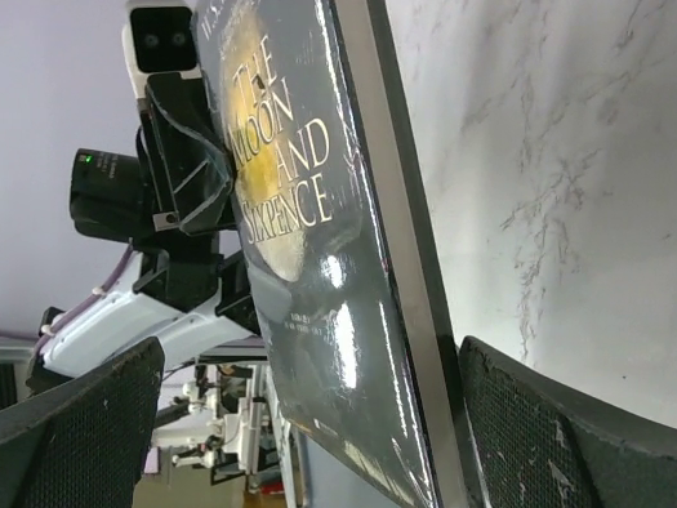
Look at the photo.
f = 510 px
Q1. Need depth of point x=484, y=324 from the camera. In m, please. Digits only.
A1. 0.328

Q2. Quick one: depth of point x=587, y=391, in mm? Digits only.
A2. 239

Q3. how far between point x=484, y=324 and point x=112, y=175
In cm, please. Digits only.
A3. 28.8

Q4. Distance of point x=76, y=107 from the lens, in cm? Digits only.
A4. 70.2

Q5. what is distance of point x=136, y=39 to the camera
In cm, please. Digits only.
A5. 32.4

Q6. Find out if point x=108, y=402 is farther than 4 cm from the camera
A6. yes

